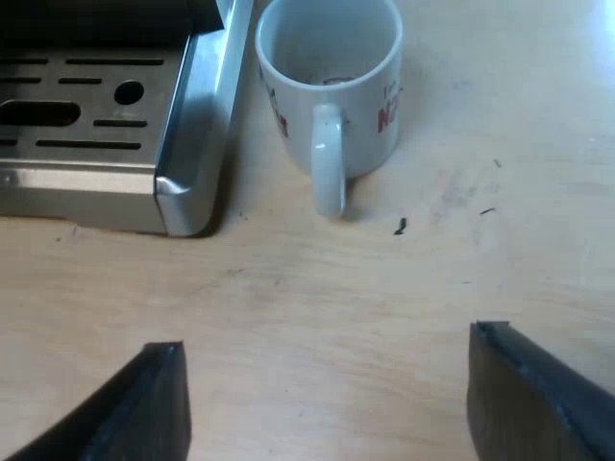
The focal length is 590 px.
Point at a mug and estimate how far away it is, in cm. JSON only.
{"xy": [327, 91], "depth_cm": 31.1}
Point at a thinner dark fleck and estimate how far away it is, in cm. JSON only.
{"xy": [487, 210], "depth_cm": 37.5}
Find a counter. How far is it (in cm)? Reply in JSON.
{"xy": [288, 288], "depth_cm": 36.3}
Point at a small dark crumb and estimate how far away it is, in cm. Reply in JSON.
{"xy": [401, 227], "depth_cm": 37.5}
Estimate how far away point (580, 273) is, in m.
0.351
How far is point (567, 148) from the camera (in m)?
0.389
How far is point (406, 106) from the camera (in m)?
0.415
